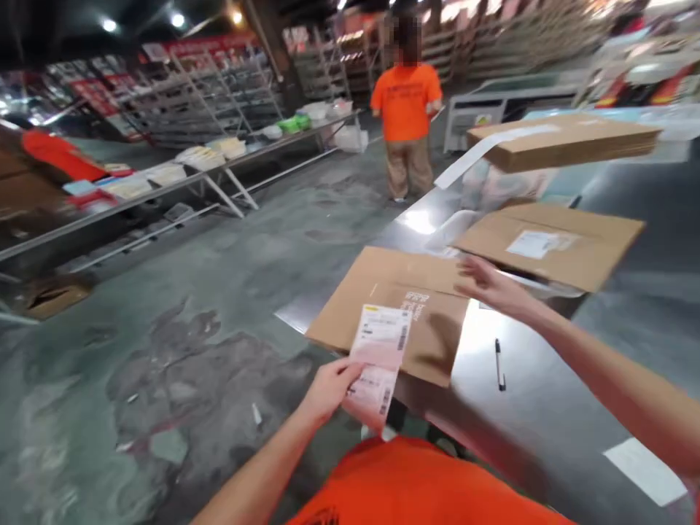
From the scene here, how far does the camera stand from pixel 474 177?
2.672ft

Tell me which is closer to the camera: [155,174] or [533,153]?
[533,153]

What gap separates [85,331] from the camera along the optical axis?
174.2 cm

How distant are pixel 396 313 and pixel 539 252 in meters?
0.46

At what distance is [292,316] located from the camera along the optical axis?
5.204 feet

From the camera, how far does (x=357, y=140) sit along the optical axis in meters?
3.41

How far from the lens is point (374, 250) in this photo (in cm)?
65.4

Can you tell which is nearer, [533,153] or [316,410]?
[316,410]

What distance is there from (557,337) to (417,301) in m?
0.27

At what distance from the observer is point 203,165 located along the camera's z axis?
212.7 cm

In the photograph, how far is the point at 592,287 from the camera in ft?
1.59

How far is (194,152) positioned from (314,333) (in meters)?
2.65

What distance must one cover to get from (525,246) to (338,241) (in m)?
1.55

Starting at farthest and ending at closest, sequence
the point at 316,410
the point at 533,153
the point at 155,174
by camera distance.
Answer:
the point at 155,174 > the point at 533,153 > the point at 316,410

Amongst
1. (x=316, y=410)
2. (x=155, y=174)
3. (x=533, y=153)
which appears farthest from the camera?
(x=155, y=174)

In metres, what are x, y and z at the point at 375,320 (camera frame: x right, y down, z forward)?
(0.040, 0.121, 0.362)

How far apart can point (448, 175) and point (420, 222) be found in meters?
0.34

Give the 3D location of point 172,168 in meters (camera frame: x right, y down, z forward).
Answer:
(-1.530, -1.074, 1.999)

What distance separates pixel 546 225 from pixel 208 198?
12.657 ft

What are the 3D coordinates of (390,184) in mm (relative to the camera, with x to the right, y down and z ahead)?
(394, -1000, 2269)

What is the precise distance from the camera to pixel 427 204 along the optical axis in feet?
3.82

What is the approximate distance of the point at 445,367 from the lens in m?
0.42
